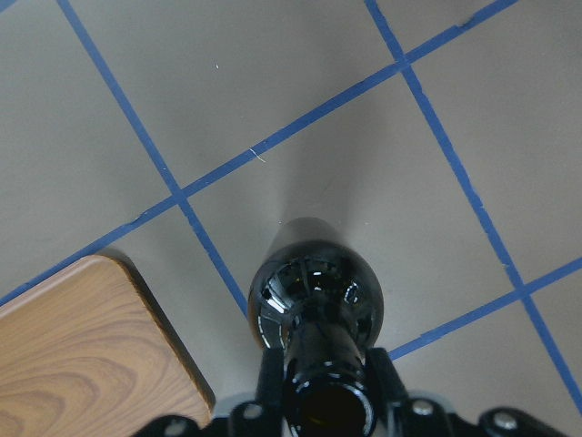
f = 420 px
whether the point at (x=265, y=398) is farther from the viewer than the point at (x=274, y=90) No.
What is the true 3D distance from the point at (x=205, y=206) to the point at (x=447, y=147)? About 9.1 inches.
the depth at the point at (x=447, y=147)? About 14.8 inches.
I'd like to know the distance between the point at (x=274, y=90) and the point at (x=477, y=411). About 14.3 inches.
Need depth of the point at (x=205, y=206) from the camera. About 16.0 inches.
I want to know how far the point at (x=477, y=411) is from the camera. About 16.0 inches.
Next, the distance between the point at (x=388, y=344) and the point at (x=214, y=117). About 10.7 inches.
